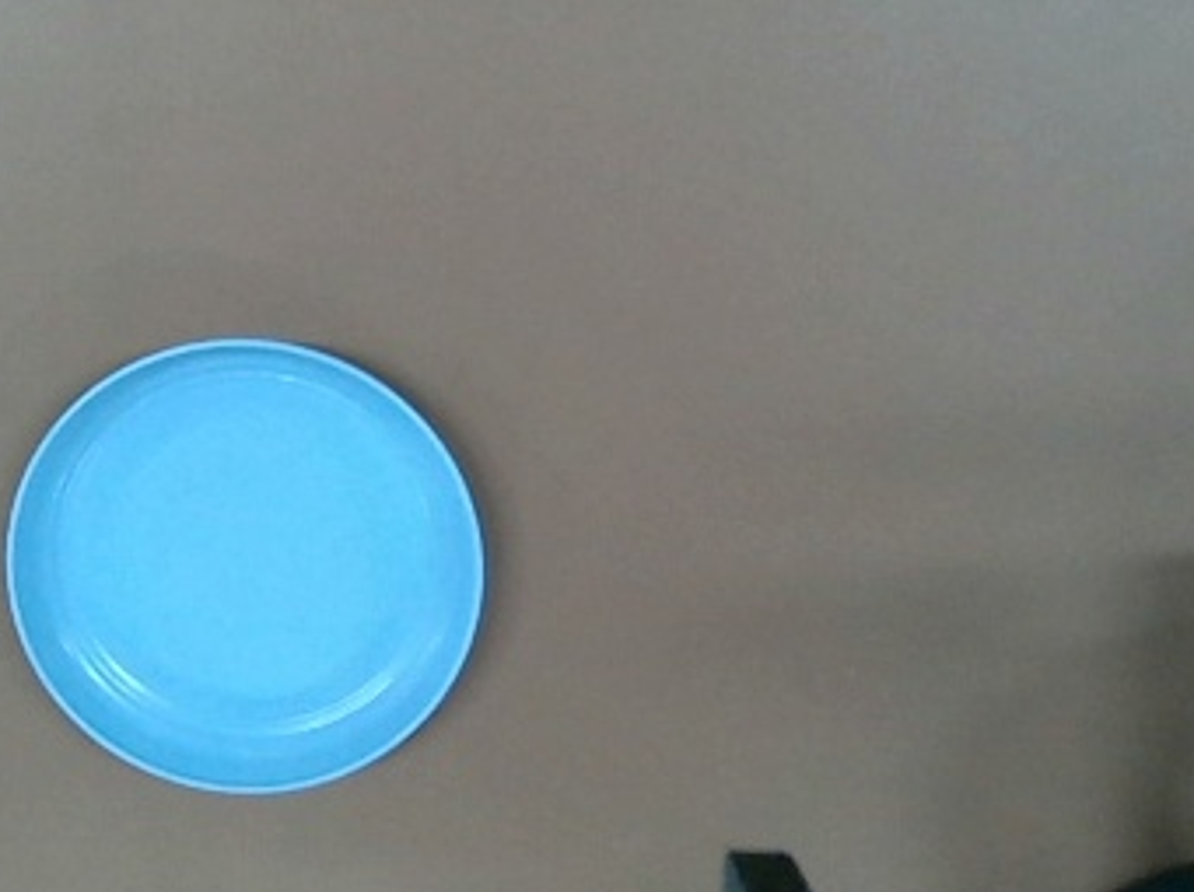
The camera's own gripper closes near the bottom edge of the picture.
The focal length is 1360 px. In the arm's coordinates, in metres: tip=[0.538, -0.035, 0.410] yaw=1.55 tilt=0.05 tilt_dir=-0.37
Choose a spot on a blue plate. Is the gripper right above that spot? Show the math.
Blue plate: at (243, 550)
Going straight down, the gripper lands at: (407, 371)
Gap right in the picture: about -0.070 m
Gap up in the picture: about -0.075 m
Picture right, in the arm's axes = (cos(yaw), sin(yaw)) = (cos(1.55), sin(1.55)) = (0.021, 1.000)
Picture up, in the arm's axes = (-sin(yaw), cos(yaw)) = (-1.000, 0.021)
Move = gap right * picture right + gap up * picture up = -0.070 * (0.021, 1.000) + (-0.075) * (-1.000, 0.021) = (0.074, -0.072) m
New position = tip + move = (0.538, -0.035) + (0.074, -0.072) = (0.612, -0.107) m
Distance to move = sqrt(0.074^2 + (-0.072)^2) = 0.103 m
Lined up (within 0.02 m)? 0.103 >= 0.02, so no
